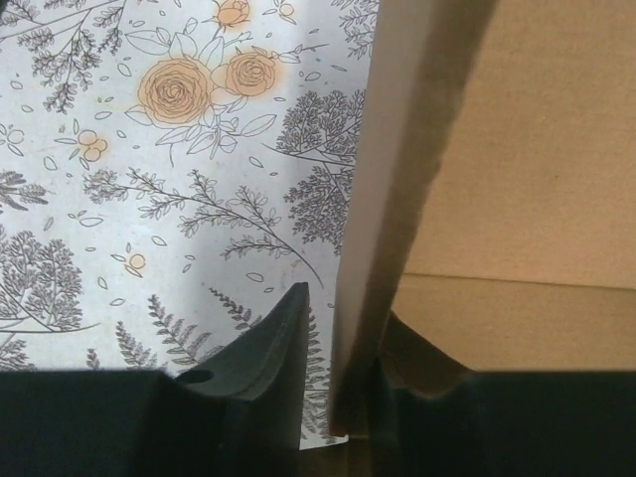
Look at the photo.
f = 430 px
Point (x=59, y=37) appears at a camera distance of 24.1 cm.
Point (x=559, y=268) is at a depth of 16.5 cm.
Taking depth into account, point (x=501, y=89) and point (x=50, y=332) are 22.0 cm apart.
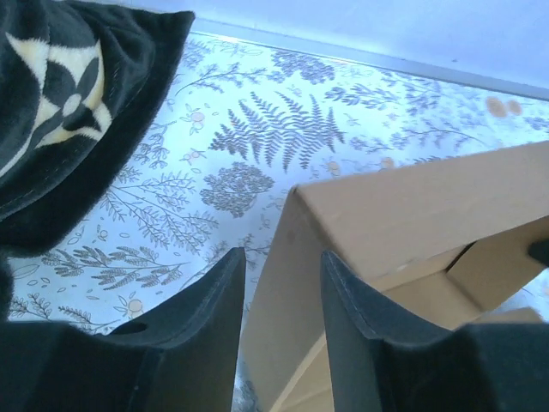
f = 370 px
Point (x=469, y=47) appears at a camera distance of 49.8 cm.
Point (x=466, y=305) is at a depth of 36.8 cm.
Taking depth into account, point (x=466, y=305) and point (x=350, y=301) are 33.9 cm apart.
